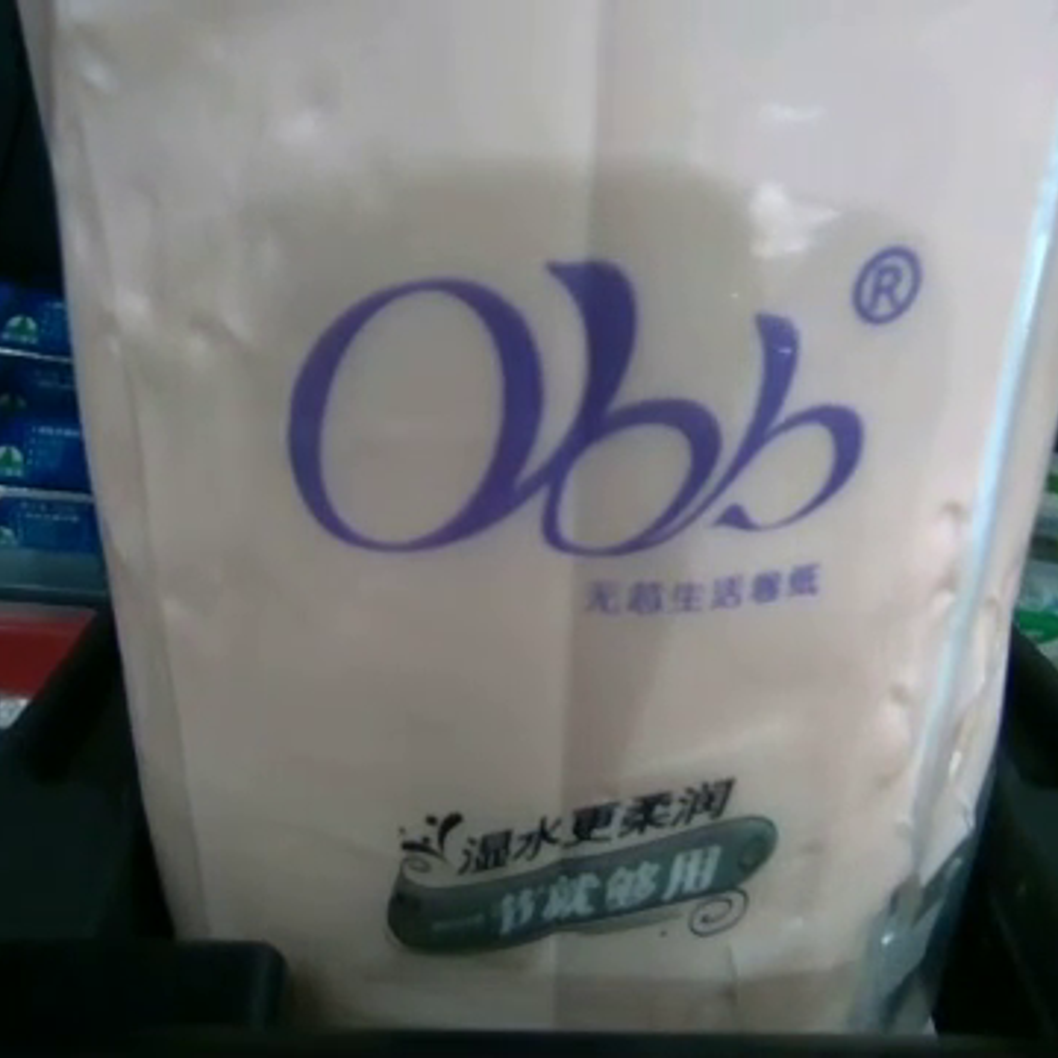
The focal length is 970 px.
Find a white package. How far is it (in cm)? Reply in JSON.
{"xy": [577, 283], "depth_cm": 5.7}
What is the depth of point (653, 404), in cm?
6.0
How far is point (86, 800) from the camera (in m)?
0.080
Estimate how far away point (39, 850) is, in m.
0.076
